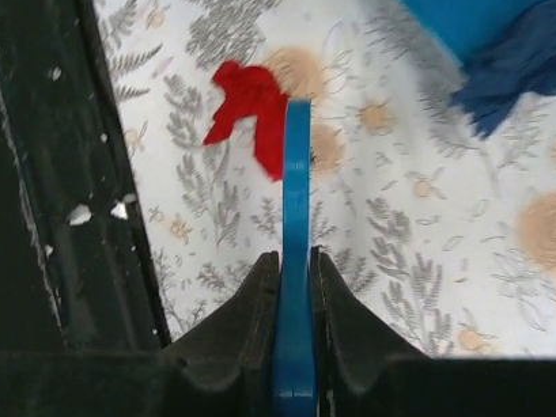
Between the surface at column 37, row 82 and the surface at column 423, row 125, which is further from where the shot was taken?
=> the surface at column 37, row 82
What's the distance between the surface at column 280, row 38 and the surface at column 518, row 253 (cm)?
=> 18.2 cm
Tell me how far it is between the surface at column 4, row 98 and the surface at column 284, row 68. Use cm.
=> 18.5 cm
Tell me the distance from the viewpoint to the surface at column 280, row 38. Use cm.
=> 30.9 cm
